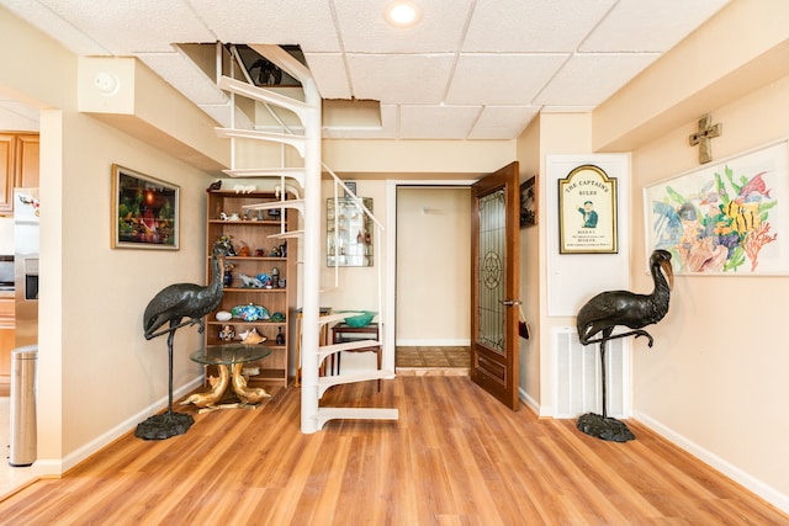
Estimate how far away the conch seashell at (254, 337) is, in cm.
355.0
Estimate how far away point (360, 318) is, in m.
3.662
